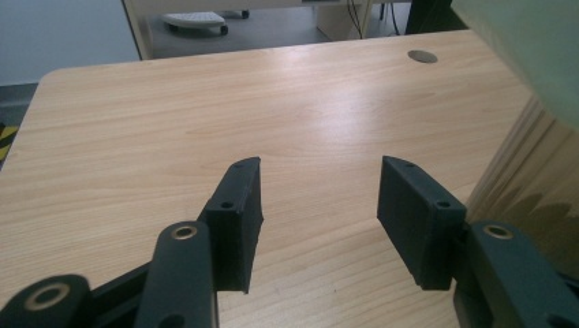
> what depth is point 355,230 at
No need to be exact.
24cm
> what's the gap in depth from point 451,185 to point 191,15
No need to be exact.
153cm
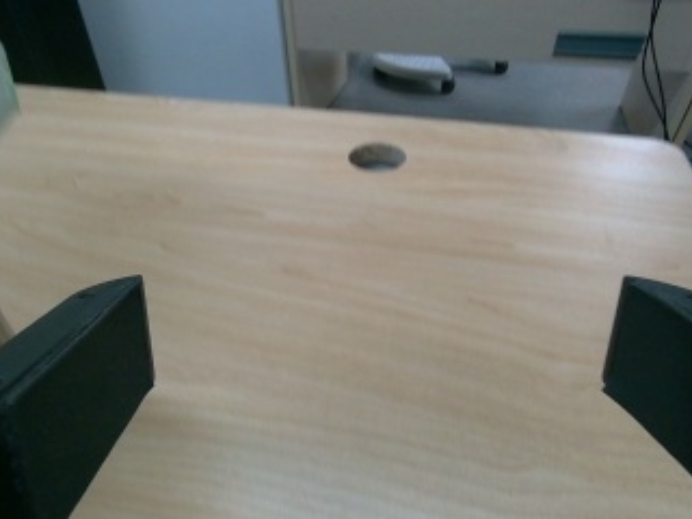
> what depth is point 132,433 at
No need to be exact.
22cm
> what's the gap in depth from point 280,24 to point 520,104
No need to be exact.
39cm
